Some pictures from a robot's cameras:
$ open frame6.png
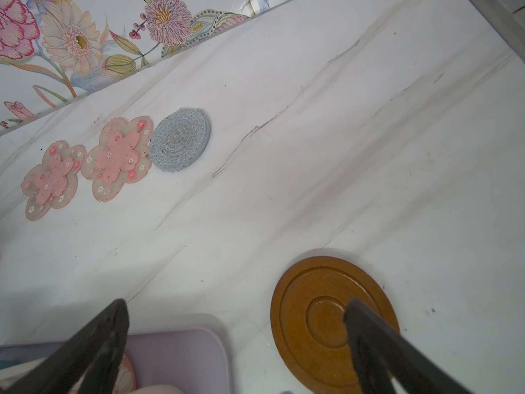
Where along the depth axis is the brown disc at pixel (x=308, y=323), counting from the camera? About 22.6 centimeters from the camera.
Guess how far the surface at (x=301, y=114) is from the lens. 30.2 centimeters.
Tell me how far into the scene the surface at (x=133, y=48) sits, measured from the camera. That's 41.4 centimeters.
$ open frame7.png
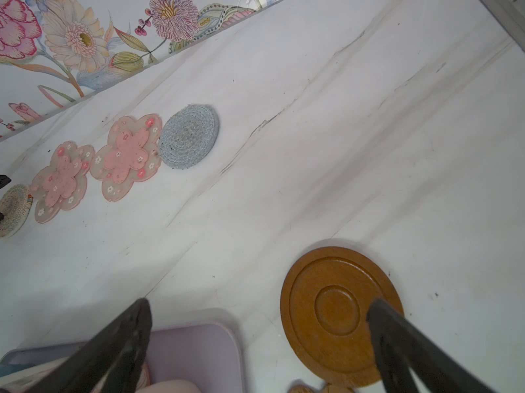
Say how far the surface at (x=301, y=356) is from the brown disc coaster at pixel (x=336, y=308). About 5.2 centimeters, straight-line.
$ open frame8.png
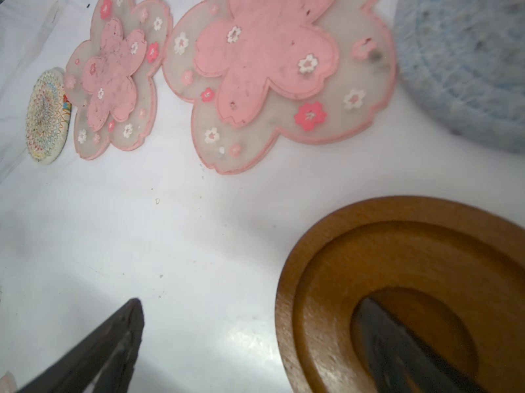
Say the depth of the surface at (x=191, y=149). The surface at (x=191, y=149) sits about 15.2 centimeters away.
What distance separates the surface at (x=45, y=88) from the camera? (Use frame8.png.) Roughly 24.5 centimeters from the viewpoint.
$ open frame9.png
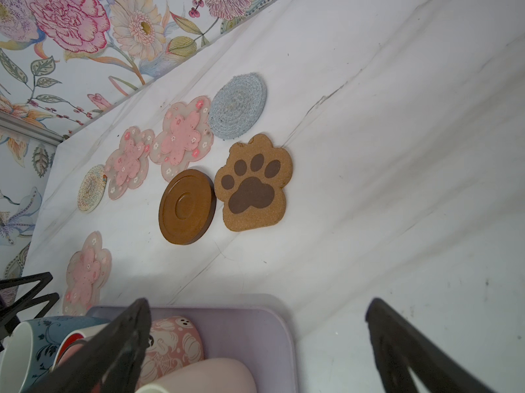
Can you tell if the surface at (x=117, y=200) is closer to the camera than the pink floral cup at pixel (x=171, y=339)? No
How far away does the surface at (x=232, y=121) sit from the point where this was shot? 33.3 centimeters or so.
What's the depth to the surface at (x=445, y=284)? Somewhere near 18.5 centimeters.
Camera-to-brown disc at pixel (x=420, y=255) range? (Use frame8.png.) 9.1 centimeters from the camera.
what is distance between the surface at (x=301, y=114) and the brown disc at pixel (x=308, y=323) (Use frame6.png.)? Around 23.2 centimeters, point to point.
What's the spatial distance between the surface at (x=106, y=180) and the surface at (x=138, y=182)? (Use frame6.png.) It comes to 6.6 centimeters.
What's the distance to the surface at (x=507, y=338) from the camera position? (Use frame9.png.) Roughly 16.5 centimeters from the viewpoint.
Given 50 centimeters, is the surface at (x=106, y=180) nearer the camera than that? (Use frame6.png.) Yes
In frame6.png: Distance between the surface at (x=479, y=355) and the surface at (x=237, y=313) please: ~20.1 centimeters
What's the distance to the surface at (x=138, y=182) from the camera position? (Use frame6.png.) 32.7 centimeters, roughly.
